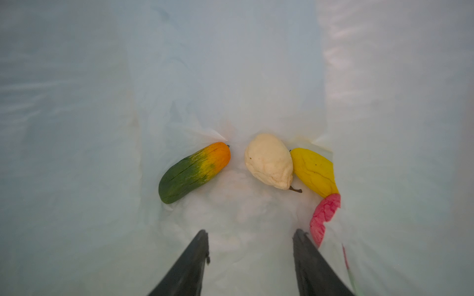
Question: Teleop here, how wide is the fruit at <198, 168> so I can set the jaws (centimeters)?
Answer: About 5.0 centimeters.

